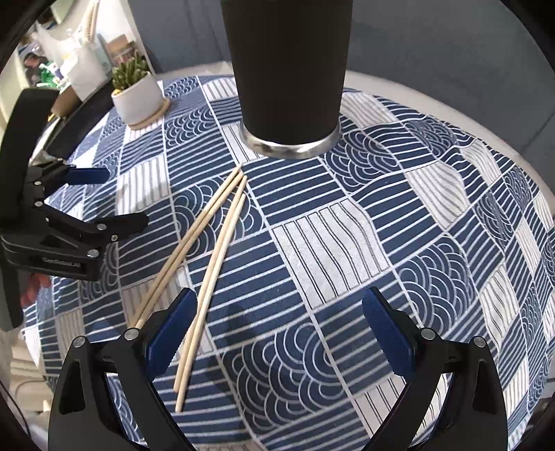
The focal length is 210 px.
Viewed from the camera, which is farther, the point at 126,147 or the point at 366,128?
the point at 126,147

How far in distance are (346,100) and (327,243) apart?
212 mm

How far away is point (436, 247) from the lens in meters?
0.150

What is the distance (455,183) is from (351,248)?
166mm

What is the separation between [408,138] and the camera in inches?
8.22

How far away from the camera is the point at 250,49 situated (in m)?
0.115

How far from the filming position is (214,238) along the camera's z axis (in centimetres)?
16.8

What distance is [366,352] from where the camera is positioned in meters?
0.123

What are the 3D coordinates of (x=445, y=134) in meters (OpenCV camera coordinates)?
(0.244, -0.139, 0.211)

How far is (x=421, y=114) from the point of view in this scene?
23.4 centimetres

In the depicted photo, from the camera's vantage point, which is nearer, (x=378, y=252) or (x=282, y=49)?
(x=282, y=49)

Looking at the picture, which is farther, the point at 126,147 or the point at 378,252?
the point at 126,147

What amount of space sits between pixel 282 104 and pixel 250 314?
166 mm

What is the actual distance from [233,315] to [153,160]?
203mm

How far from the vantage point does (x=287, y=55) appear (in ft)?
0.371

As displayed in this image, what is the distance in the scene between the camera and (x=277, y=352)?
0.129m

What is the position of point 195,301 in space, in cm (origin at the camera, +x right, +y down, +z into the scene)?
(-4.5, 4.0, 10.8)

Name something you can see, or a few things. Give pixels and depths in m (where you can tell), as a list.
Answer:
- white pot [139, 94]: 0.211 m
- grey padded backrest [434, 45]
- tall black holder cup [288, 69]: 0.124 m
